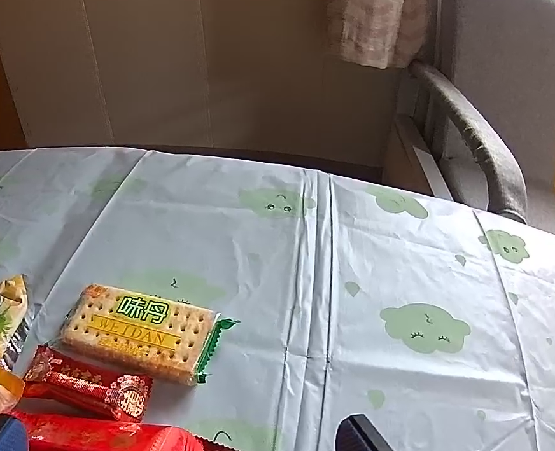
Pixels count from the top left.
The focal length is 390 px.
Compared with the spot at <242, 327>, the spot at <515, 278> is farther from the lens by 7.0 cm.
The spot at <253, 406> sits 20.2 cm from the camera.
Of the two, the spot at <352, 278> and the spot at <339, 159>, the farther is the spot at <339, 159>.
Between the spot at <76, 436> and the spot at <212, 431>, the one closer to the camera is the spot at <76, 436>.
